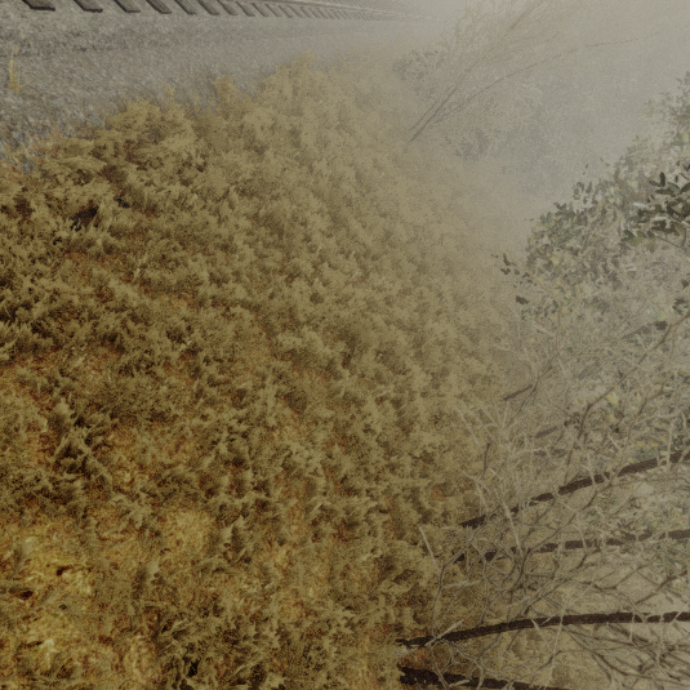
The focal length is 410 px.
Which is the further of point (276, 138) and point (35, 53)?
point (276, 138)

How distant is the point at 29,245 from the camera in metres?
4.78

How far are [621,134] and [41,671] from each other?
104 ft

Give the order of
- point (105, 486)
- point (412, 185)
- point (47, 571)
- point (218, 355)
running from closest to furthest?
1. point (47, 571)
2. point (105, 486)
3. point (218, 355)
4. point (412, 185)

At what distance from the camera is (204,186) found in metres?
6.98

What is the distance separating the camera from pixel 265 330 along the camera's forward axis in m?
6.71

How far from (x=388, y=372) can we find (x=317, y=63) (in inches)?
475

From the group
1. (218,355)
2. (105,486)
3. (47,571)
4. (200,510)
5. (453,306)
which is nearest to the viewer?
(47,571)

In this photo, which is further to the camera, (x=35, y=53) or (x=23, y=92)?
(x=35, y=53)

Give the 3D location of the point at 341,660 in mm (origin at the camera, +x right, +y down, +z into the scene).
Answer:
(-32, 3484, 4515)

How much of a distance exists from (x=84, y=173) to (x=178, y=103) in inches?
117

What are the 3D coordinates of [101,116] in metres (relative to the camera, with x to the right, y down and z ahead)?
(-3.53, -3.32, 6.23)

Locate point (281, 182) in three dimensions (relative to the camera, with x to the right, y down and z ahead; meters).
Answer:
(-1.31, -3.42, 8.83)

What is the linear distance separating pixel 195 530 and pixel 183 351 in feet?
6.95

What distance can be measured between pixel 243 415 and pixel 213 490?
0.93m

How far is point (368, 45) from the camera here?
20.4 meters

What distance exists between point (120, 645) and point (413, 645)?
10.3 ft

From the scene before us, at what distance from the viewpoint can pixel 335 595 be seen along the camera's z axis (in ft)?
16.7

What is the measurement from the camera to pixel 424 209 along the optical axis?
520 inches

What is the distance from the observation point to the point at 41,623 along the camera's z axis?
11.3ft

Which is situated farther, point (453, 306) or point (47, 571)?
point (453, 306)

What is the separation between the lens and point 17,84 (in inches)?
208

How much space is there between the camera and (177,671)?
146 inches
